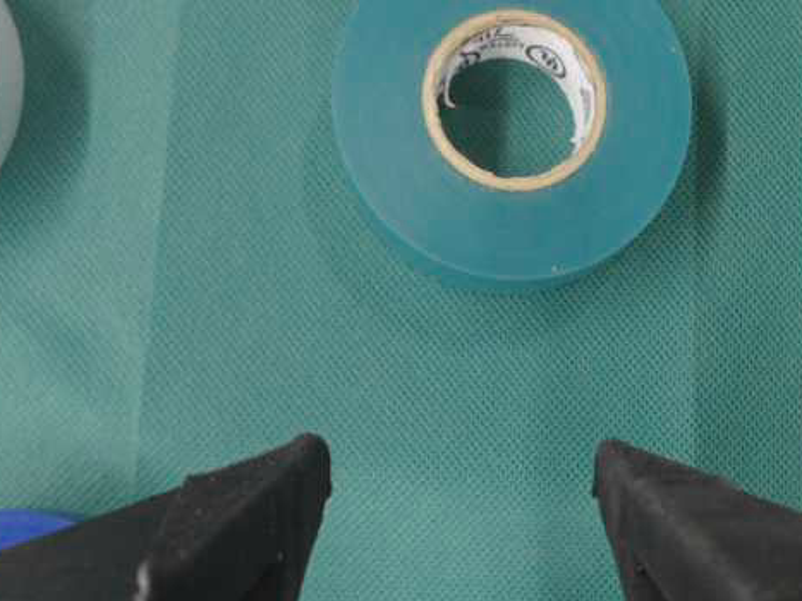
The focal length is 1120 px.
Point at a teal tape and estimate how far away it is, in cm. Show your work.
Location: (464, 230)
Opposite edges: (339, 145), (686, 145)
Size in the image = 686 - 339 = 347 px
Physical size ≈ 6.9 cm
Depth = focal length · physical size / size in the image = 1120 · 6.9 / 347 = 22.3 cm
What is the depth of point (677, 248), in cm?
24.0
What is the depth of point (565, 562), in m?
0.235
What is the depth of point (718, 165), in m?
0.242
